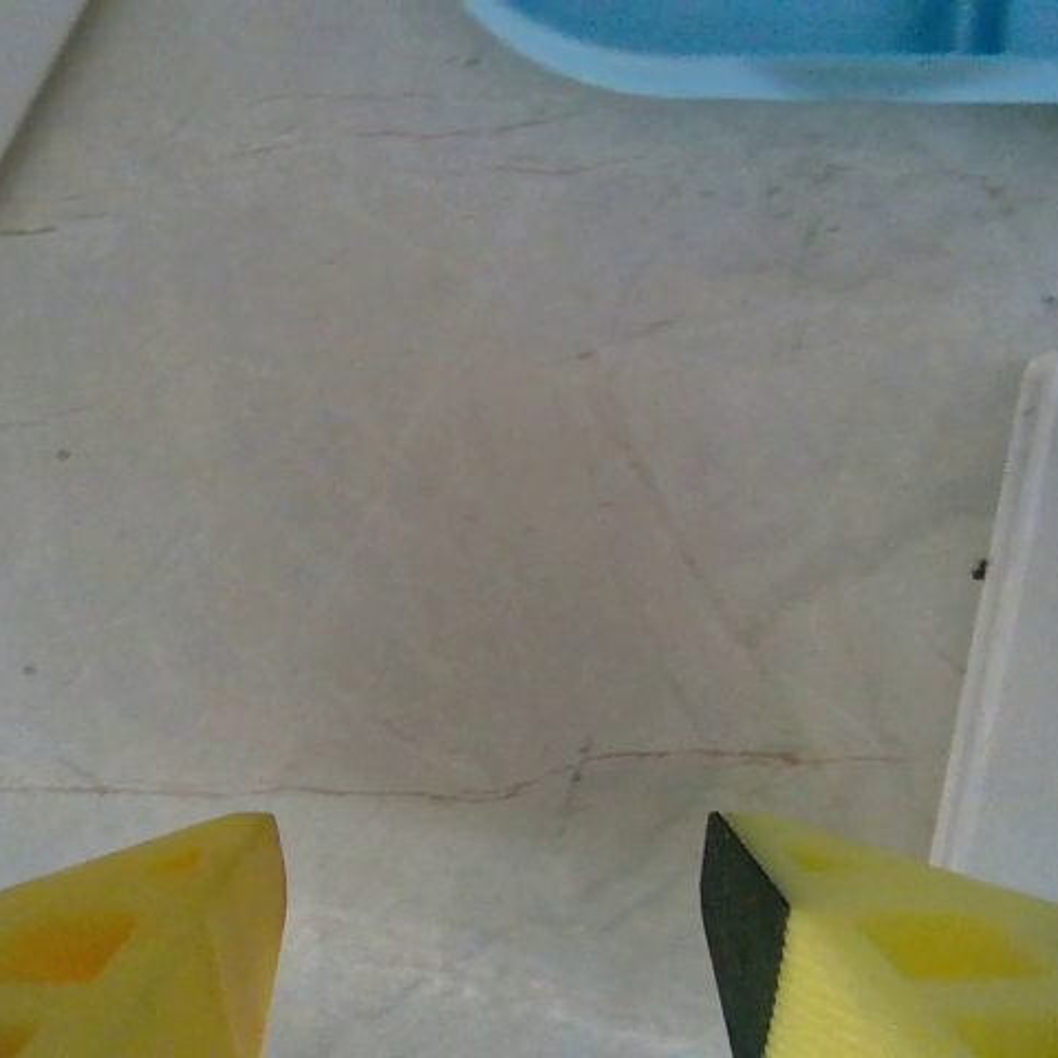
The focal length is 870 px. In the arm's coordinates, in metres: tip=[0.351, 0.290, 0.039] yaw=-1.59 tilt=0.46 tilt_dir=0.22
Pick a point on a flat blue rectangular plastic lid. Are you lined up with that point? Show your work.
Flat blue rectangular plastic lid: at (823, 45)
Where the gripper would land: (514, 790)
Offset right in the picture ≈ 0.039 m
Offset up in the picture ≈ 0.093 m
Picture right, in the arm's axes = (cos(yaw), sin(yaw)) = (cos(-1.59), sin(-1.59)) = (-0.019, -1.000)
Picture up, in the arm's axes = (-sin(yaw), cos(yaw)) = (1.000, -0.019)
Move = offset right * picture right + offset up * picture up = 0.039 * (-0.019, -1.000) + 0.093 * (1.000, -0.019) = (0.092, -0.041) m
Goal = tip + move = (0.351, 0.290) + (0.092, -0.041) = (0.443, 0.249) m
Length of the move = sqrt(0.092^2 + (-0.041)^2) = 0.101 m
Lined up (within 0.02 m)? 0.101 >= 0.02, so no
